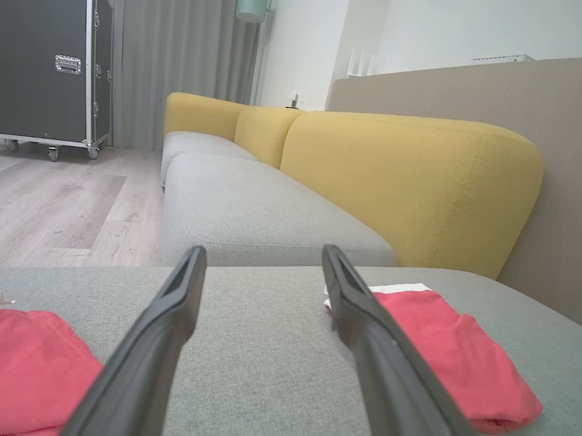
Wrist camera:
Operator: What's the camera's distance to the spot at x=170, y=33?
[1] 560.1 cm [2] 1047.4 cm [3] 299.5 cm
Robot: [3]
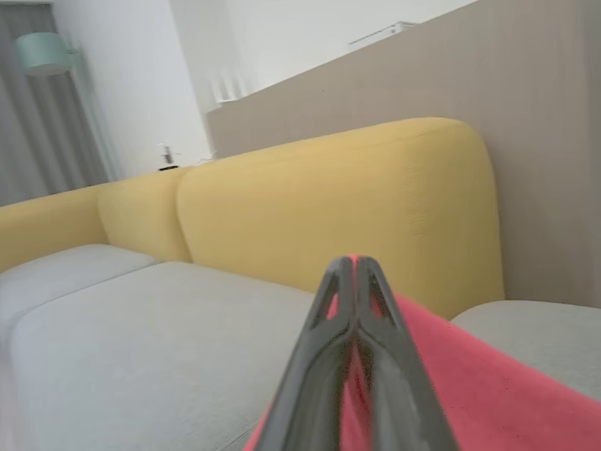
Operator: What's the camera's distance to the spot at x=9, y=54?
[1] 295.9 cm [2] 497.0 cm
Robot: [1]
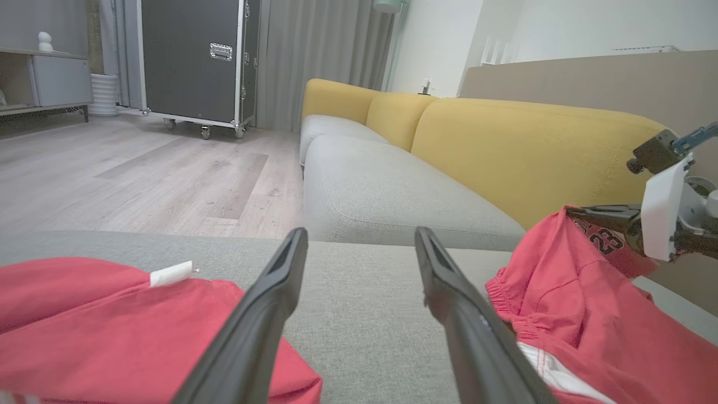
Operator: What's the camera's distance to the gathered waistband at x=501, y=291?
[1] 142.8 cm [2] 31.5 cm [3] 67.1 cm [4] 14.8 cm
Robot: [2]
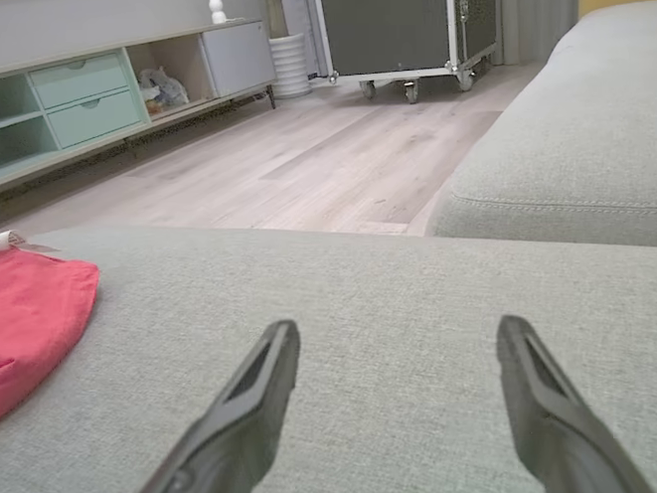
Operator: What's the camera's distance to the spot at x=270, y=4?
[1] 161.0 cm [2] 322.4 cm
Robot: [2]
